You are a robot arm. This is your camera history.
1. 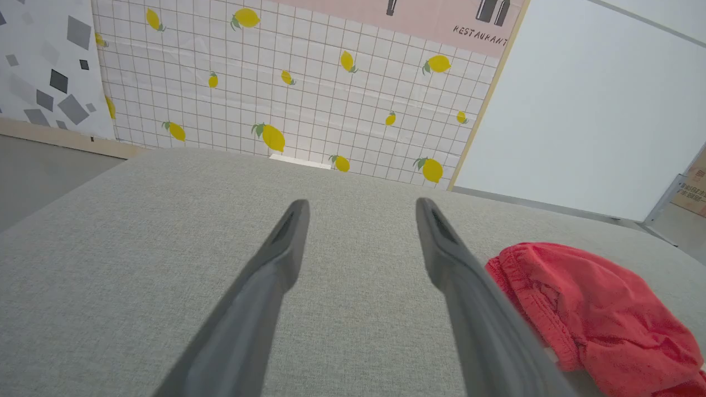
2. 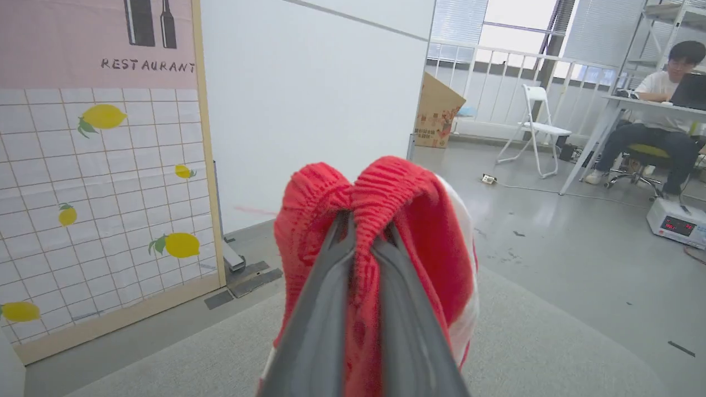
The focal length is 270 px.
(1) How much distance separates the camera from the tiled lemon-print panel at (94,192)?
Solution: 55.3 cm
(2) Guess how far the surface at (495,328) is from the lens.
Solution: 40.5 cm
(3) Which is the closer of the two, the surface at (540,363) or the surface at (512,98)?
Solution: the surface at (540,363)
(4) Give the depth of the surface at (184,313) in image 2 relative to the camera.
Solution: 77.4 cm
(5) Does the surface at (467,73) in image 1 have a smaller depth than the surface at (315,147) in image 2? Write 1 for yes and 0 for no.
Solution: 1
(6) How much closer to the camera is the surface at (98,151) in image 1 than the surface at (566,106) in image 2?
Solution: 215.5 cm
